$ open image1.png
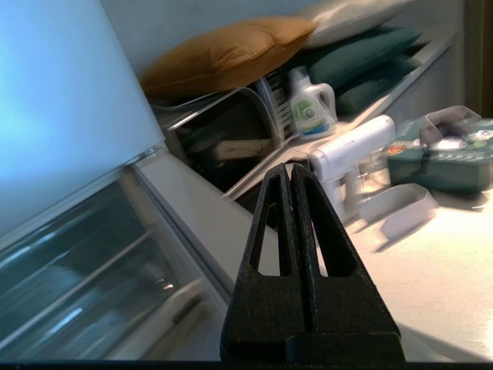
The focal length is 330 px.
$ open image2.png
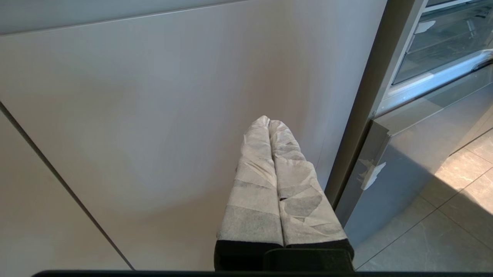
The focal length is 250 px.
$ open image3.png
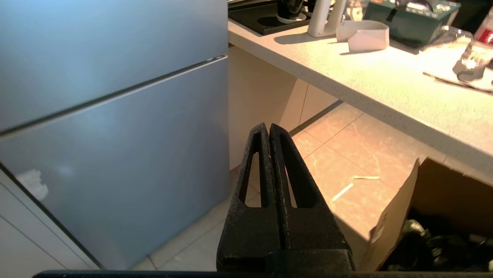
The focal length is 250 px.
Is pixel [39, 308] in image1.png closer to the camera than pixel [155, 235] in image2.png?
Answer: no
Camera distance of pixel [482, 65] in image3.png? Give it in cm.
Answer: 62.2 centimetres
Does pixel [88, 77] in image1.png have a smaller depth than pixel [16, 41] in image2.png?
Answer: no
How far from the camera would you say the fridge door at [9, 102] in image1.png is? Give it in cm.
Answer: 44.8 centimetres
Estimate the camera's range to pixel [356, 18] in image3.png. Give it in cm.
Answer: 80.5 centimetres
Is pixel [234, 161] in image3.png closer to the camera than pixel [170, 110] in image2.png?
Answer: no
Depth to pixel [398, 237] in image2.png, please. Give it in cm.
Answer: 119.4 centimetres
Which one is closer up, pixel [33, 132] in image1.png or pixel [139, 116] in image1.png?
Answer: pixel [33, 132] in image1.png
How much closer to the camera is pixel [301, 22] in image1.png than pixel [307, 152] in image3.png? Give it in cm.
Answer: 54.9 centimetres
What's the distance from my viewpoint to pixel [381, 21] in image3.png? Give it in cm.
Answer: 78.3 centimetres
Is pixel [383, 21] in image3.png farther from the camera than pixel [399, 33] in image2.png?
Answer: yes
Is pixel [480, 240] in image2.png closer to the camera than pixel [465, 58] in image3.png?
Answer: no
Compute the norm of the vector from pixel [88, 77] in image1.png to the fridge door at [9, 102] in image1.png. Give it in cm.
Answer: 11.2 centimetres
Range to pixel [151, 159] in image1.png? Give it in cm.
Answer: 60.1 centimetres
